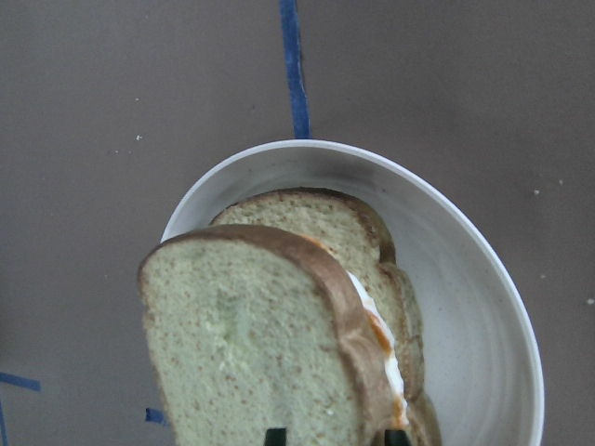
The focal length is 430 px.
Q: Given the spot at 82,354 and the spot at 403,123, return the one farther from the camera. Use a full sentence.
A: When the spot at 82,354 and the spot at 403,123 are compared by camera distance, the farther is the spot at 82,354.
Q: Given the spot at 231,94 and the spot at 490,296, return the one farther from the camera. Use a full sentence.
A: When the spot at 231,94 and the spot at 490,296 are compared by camera distance, the farther is the spot at 231,94.
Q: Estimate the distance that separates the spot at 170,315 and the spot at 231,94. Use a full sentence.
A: A straight line from the spot at 170,315 to the spot at 231,94 would be 124 millimetres long.
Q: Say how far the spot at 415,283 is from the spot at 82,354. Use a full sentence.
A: A string stretched from the spot at 415,283 to the spot at 82,354 would measure 290 millimetres.
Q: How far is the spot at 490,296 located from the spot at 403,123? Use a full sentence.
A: The real-world distance between the spot at 490,296 and the spot at 403,123 is approximately 83 millimetres.
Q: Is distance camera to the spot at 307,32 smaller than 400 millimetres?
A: Yes.
